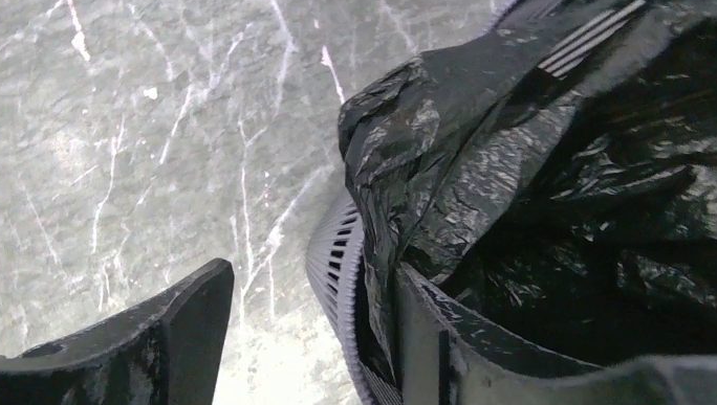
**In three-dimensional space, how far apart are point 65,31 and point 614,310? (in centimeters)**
52.8 centimeters

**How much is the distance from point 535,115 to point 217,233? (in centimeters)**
34.4 centimeters

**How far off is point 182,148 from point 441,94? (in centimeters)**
33.8 centimeters

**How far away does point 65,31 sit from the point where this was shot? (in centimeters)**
41.4 centimeters

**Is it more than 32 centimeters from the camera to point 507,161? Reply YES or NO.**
NO

